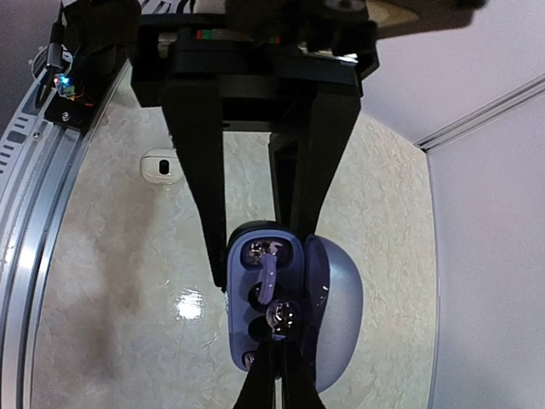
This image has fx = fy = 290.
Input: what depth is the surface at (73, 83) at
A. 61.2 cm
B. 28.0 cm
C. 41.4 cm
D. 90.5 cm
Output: B
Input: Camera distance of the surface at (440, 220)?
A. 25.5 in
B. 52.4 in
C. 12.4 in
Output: A
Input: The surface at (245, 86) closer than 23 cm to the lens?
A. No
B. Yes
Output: B
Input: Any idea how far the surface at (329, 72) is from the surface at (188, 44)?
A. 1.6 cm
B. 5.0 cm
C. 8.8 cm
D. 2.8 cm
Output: B
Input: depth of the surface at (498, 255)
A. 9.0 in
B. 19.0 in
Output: B
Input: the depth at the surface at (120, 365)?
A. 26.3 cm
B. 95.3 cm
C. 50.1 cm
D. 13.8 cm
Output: A
